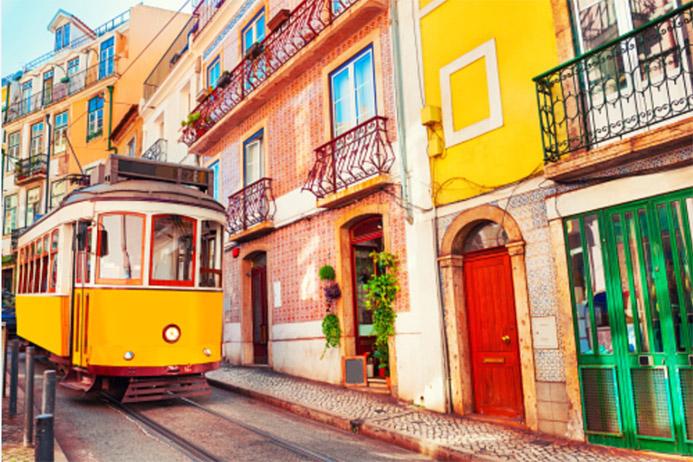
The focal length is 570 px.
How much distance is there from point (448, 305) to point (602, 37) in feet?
12.8

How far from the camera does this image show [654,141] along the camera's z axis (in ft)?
18.1

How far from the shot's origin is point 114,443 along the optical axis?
6293mm

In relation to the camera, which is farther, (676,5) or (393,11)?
(393,11)

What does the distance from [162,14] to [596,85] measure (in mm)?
26171

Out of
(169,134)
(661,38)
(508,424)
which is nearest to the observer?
(661,38)

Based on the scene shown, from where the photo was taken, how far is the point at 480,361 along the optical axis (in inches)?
306

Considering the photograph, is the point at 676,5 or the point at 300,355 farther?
the point at 300,355

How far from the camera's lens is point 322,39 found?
10.6 m

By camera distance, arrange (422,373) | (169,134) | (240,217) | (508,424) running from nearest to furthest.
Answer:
(508,424) < (422,373) < (240,217) < (169,134)

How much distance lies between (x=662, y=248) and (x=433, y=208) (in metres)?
3.32

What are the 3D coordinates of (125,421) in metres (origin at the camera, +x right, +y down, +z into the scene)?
(-2.91, 2.51, 7.48)

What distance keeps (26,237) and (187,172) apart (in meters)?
4.54

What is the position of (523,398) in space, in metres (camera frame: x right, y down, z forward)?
(2.20, 2.08, 7.07)

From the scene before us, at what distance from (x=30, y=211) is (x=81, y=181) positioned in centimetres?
2424

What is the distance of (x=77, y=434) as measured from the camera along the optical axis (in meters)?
6.68

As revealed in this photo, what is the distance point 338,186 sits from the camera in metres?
10.2

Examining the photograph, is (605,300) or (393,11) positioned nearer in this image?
(605,300)

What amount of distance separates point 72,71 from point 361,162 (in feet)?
87.1

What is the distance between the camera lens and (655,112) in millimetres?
5801

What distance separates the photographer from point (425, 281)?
333 inches

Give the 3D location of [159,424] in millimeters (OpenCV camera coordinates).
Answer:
(-2372, 2455, 7215)

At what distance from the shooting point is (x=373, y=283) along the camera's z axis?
930cm
